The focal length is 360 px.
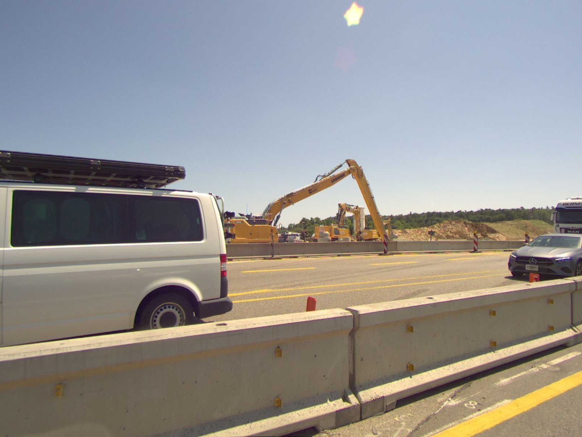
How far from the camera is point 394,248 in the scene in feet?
74.3

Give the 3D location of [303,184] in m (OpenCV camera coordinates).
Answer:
(0.93, -2.51, 27.99)

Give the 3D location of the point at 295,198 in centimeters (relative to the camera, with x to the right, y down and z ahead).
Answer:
(35, -146, 2753)

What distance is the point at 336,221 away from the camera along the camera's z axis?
46.8 meters

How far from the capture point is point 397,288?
8.79 metres

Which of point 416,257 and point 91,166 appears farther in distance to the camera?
point 416,257

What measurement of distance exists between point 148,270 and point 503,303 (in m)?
4.13

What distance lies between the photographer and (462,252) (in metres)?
22.5

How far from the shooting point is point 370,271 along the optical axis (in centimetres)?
1233

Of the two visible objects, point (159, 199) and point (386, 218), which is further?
point (386, 218)

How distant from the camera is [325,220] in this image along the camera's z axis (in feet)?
163

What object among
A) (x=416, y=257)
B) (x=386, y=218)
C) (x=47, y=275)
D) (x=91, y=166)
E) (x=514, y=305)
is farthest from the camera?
(x=386, y=218)

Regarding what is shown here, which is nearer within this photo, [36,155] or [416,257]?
[36,155]

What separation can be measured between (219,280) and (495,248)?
28071mm

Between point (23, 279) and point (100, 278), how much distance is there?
708 mm

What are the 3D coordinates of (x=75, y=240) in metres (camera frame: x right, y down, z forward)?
(-2.40, 0.24, 3.90)

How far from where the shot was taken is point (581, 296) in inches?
215

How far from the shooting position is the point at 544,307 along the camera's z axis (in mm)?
4802

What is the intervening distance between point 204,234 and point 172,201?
595 mm

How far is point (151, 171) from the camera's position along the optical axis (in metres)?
4.39

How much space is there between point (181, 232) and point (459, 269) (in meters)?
11.6

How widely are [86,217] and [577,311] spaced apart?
24.2 feet

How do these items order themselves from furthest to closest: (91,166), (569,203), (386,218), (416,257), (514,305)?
(386,218)
(569,203)
(416,257)
(514,305)
(91,166)
